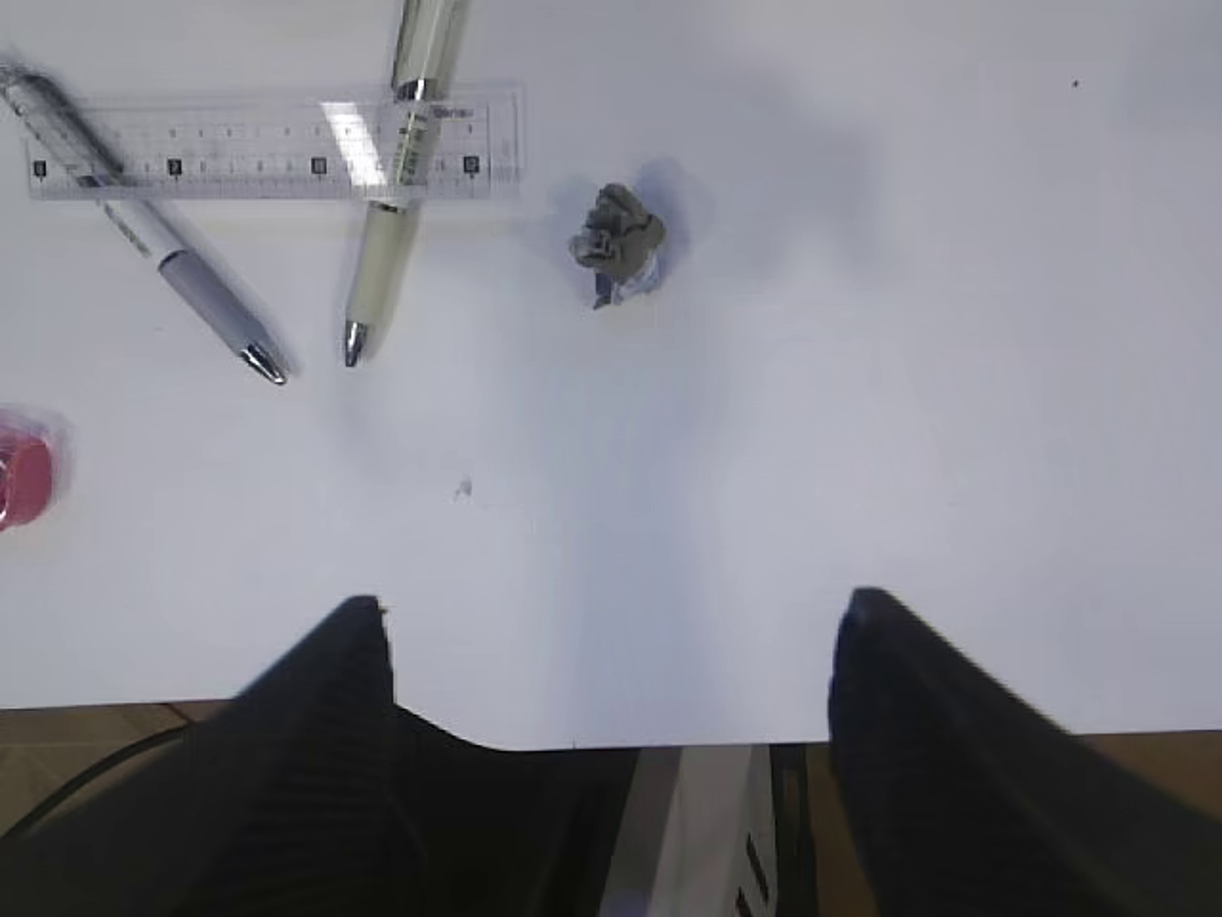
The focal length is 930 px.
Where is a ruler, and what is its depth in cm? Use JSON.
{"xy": [226, 148], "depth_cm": 30.9}
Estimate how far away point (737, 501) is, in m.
0.305
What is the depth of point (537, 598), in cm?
32.4
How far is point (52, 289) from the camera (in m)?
0.336
